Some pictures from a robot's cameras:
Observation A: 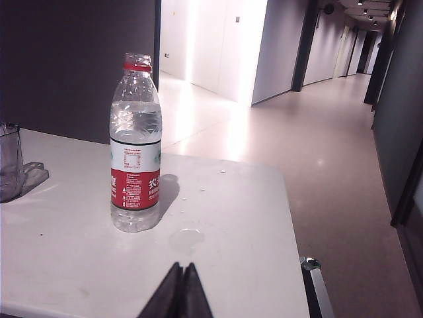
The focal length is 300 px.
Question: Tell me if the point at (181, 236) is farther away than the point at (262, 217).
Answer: No

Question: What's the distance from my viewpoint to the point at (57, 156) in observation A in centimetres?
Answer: ~61.8 cm

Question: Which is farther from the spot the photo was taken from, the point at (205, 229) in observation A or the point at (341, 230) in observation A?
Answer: The point at (341, 230) in observation A

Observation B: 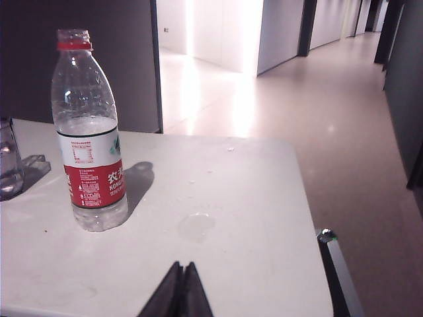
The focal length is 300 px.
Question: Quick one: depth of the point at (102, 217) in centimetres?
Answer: ~36.4 cm

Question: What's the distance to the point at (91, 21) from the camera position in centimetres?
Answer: ~173.0 cm

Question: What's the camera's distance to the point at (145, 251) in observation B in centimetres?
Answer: ~34.3 cm

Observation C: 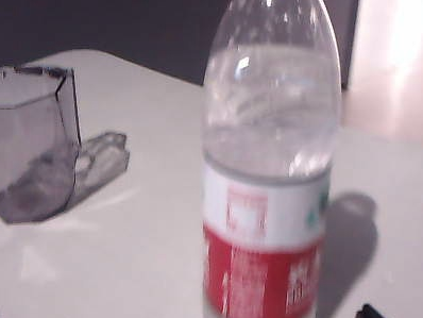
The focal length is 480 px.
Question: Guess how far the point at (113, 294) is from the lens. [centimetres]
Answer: ~32.5 cm

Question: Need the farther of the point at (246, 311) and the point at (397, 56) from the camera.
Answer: The point at (397, 56)

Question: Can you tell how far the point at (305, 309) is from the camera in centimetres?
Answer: ~25.7 cm

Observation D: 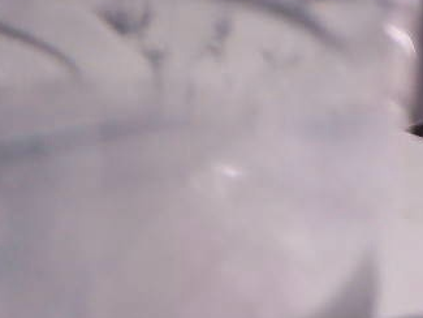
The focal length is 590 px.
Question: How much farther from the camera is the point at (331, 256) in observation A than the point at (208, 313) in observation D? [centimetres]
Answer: 143.6 cm

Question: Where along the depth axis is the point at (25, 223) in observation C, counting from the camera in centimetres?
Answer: ~38.6 cm

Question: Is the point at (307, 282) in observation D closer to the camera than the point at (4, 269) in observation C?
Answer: Yes

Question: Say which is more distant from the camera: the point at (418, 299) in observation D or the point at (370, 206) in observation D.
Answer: The point at (370, 206) in observation D

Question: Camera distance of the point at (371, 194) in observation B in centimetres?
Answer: ~192.3 cm

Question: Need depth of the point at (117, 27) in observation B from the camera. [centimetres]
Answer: ~193.0 cm

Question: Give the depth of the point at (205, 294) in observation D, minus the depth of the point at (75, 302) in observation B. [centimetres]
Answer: -4.1 cm

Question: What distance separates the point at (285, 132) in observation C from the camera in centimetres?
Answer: ~20.0 cm

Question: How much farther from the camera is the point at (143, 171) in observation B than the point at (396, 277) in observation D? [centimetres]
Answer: 25.9 cm

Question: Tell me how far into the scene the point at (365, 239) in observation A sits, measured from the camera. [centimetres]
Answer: ~185.9 cm

